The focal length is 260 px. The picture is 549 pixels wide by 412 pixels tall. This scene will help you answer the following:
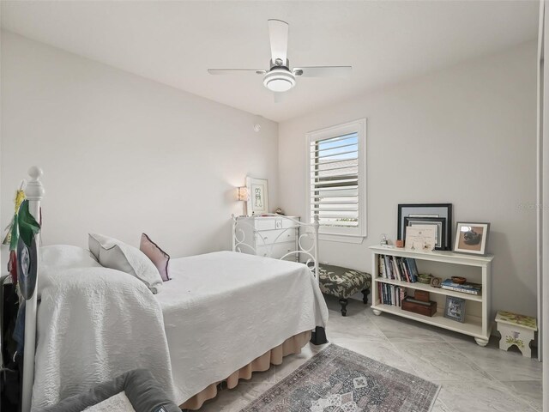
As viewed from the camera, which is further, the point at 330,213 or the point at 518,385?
the point at 330,213

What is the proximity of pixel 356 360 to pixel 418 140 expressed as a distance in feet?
8.09

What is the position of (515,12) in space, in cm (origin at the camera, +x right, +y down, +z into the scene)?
(187, -150, 203)

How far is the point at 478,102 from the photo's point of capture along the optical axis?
2.68 metres

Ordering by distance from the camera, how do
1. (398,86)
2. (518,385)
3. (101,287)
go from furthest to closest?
(398,86)
(518,385)
(101,287)

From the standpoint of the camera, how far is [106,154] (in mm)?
2707

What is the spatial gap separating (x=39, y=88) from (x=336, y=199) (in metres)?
3.50

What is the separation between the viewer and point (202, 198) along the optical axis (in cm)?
353

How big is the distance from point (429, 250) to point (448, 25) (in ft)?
6.80

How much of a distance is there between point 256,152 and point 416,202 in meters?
2.43

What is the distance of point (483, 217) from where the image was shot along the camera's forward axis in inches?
104

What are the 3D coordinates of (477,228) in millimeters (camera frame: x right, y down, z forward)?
(2018, 226, 2596)

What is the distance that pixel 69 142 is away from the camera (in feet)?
8.11

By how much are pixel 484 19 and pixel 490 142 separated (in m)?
1.11

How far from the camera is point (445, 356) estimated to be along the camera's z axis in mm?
2230

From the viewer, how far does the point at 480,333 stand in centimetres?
239

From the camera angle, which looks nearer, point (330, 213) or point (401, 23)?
point (401, 23)

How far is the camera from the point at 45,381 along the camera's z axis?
3.19ft

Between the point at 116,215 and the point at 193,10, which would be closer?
the point at 193,10

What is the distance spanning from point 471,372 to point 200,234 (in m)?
3.05

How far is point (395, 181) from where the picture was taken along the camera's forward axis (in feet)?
10.7

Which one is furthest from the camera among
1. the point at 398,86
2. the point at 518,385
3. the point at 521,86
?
the point at 398,86

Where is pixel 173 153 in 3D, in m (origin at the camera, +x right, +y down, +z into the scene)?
(-1.25, -0.65, 3.24)
